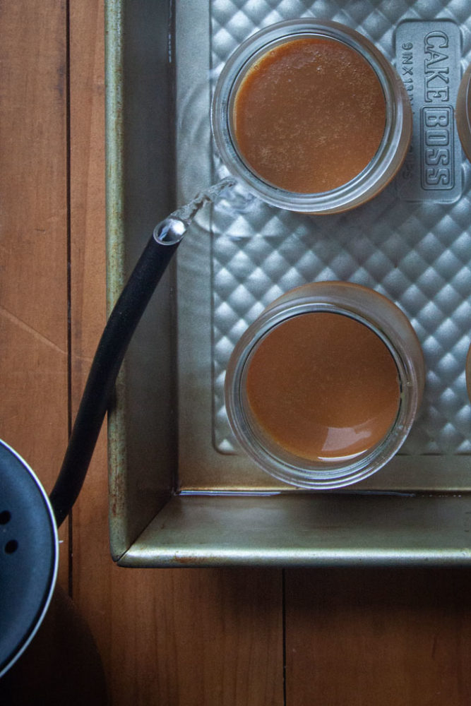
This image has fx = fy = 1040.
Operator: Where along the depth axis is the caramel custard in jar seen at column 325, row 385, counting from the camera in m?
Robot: 0.386 meters
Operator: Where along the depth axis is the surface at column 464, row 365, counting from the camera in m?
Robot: 0.403 meters
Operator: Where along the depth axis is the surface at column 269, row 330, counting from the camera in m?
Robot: 0.386 meters
